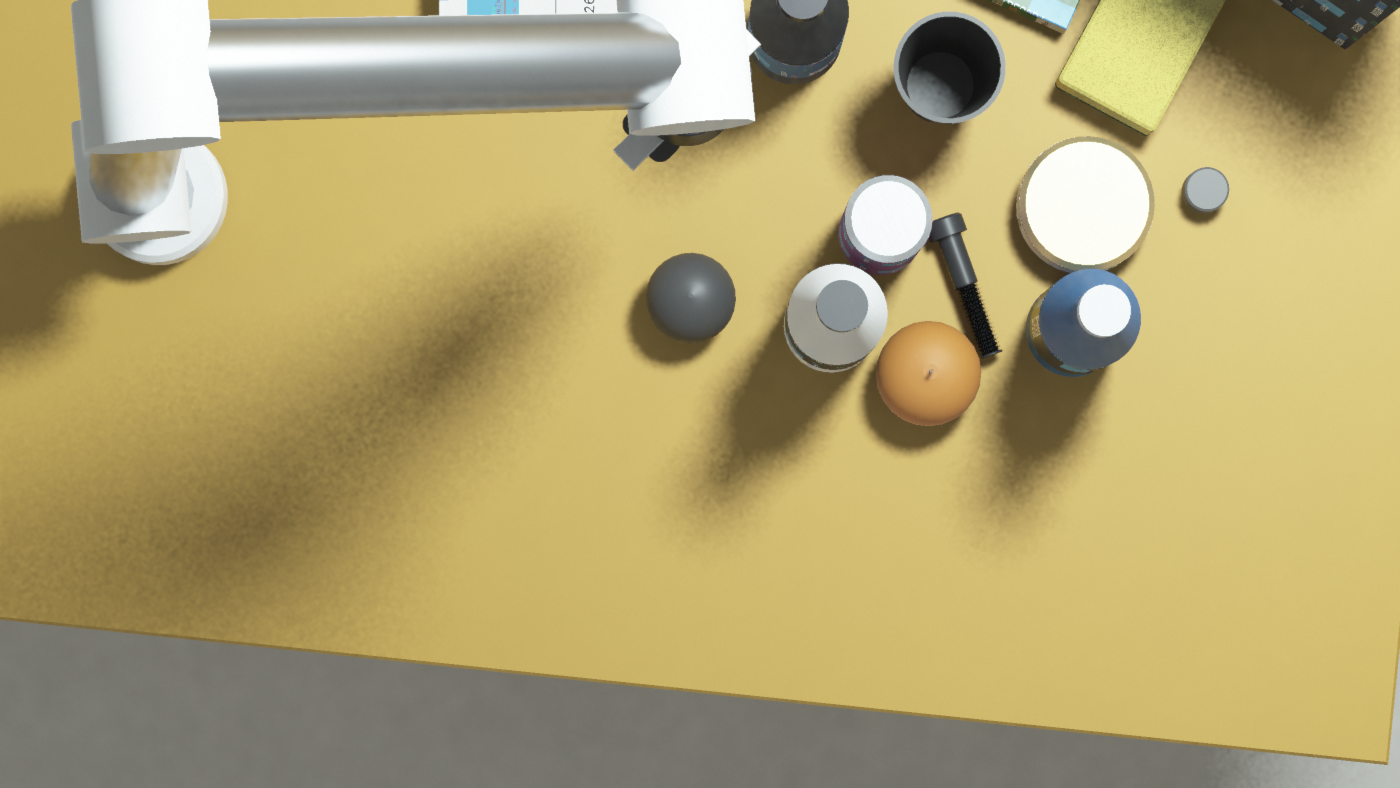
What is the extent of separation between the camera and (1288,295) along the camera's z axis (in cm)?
293.8

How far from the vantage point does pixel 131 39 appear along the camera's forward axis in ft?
7.265

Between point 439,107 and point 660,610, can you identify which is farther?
point 660,610

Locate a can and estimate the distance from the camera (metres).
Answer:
(885,225), 2.805 metres

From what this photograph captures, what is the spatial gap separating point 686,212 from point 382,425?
23.4 cm

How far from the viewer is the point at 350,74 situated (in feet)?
7.495

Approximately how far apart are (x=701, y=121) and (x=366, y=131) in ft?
1.896

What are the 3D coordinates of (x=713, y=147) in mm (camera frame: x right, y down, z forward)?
(9, -156, 2941)

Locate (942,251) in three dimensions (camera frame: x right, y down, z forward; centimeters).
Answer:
(15.3, -9.0, 292.3)

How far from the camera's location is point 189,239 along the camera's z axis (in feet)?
9.525

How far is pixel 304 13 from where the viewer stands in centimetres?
294.3

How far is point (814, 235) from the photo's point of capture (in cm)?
293.9

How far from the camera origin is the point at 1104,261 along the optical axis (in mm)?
2903

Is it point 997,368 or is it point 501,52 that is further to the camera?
point 997,368

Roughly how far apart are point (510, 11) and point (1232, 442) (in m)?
0.530

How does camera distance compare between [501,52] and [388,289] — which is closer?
[501,52]

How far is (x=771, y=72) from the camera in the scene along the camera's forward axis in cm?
290.8

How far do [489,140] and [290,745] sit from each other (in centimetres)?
89.2
